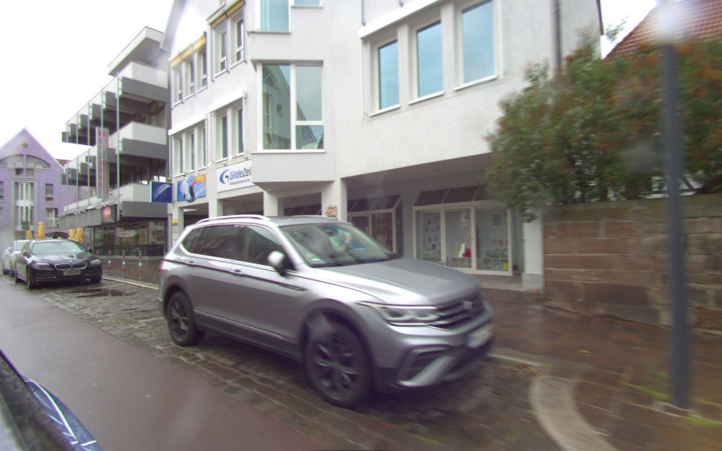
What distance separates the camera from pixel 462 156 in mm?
8461

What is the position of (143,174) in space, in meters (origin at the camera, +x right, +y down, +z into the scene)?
(-14.73, -3.34, 26.07)

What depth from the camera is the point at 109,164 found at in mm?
23947

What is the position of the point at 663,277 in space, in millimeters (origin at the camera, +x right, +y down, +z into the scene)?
(4094, 689, 4994)

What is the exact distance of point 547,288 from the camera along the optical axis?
7313mm

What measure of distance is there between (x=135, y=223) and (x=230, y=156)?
53.0ft

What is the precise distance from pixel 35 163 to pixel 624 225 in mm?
58130

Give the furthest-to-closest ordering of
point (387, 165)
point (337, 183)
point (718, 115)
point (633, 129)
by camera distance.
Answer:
1. point (337, 183)
2. point (387, 165)
3. point (633, 129)
4. point (718, 115)

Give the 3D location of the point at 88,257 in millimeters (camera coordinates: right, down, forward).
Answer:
(-8590, 1044, 12083)

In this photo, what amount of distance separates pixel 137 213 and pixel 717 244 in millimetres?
24329

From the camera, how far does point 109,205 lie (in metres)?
24.0

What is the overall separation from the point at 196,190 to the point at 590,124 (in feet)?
53.1

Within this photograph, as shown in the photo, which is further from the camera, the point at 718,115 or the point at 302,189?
the point at 302,189

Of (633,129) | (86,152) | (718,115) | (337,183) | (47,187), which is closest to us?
(718,115)

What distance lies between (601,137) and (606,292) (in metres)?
2.20

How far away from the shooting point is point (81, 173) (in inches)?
1157

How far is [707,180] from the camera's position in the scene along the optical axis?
5.96 m

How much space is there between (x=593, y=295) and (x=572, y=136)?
2296 mm

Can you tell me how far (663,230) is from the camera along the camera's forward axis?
5.05m

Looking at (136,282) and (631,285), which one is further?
(136,282)

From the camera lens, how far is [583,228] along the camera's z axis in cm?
562

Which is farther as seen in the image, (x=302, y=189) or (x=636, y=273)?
(x=302, y=189)

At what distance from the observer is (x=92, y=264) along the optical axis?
1192 centimetres
